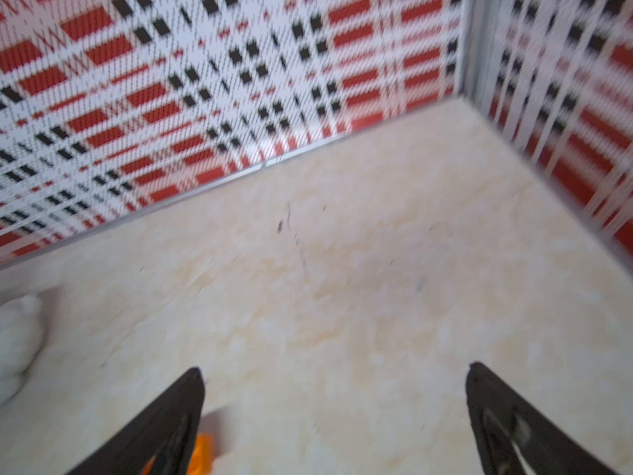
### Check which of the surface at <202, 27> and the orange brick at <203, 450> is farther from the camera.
The surface at <202, 27>, by depth.

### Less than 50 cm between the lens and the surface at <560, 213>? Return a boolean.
true

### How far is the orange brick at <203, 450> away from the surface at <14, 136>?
approx 56.8 cm

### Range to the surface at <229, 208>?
50.6 cm or so.

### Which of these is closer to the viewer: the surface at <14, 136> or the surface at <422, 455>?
Going with the surface at <422, 455>.

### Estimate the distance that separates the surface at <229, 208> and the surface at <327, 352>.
Roughly 31.3 cm in a straight line.

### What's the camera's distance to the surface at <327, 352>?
Approximately 31.7 cm.

